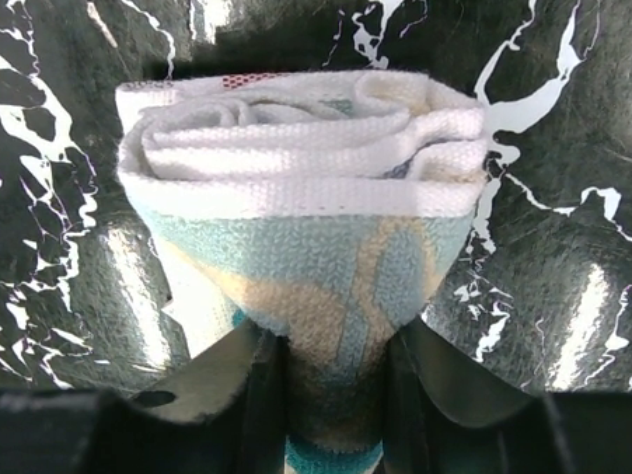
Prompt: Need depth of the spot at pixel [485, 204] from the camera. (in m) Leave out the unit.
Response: 0.148

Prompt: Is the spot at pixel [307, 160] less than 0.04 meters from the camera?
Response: Nope.

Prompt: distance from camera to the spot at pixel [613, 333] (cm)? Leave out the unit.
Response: 17.2

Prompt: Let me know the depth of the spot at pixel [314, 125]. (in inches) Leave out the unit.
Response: 3.8

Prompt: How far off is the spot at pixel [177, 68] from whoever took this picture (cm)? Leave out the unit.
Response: 13.6

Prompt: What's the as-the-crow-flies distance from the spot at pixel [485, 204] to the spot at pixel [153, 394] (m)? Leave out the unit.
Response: 0.103

